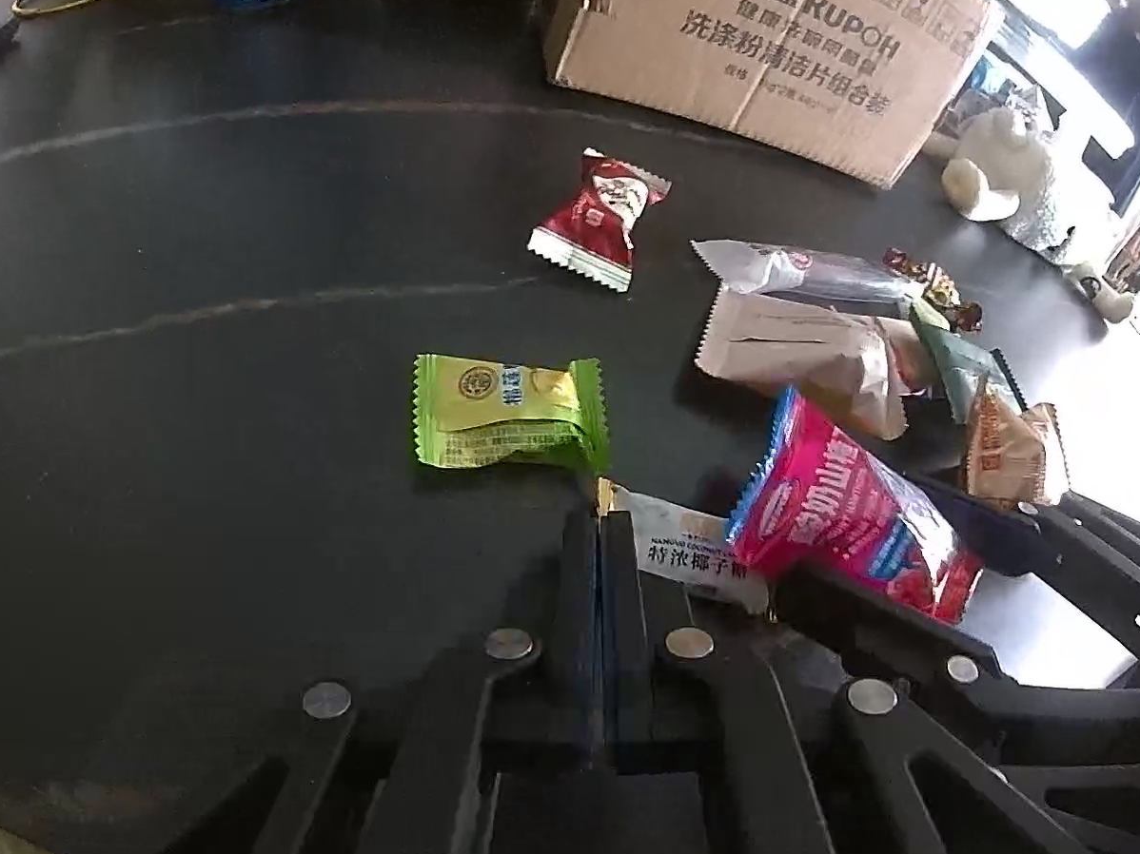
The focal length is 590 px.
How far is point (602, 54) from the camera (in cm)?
25.0
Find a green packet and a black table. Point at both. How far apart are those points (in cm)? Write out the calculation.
Green packet: at (507, 412), depth ~ 13.6 cm
Black table: at (127, 267), depth ~ 13.0 cm
Gap in the image plane ~ 12.6 cm
Depth gap = 13.6 - 13.0 = 0.6 cm
Distance = sqrt(gap in the image plane**2 + depth gap**2) = sqrt(12.6**2 + 0.6**2) = 12.6 cm
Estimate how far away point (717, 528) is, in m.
0.132
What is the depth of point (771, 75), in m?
0.265
